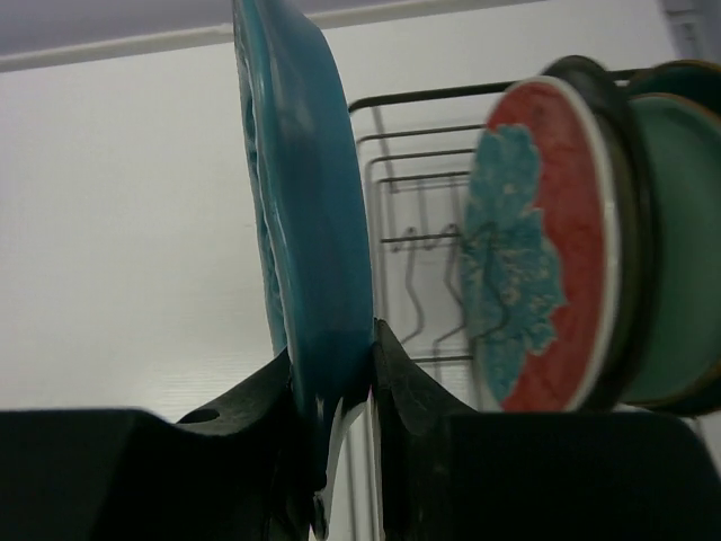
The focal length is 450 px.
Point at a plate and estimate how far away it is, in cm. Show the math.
Position in the image: (682, 135)
Opposite edges: (672, 395), (678, 97)
Size in the image = sqrt((678 - 672)**2 + (395 - 97)**2) = 298 px
Actual size ~ 16.2 cm
Distance from the camera = focal length * actual size / size in the image = 450 * 16.2 / 298 = 24.5 cm
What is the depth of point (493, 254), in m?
0.329
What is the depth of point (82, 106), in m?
0.514
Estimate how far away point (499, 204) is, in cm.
31.6
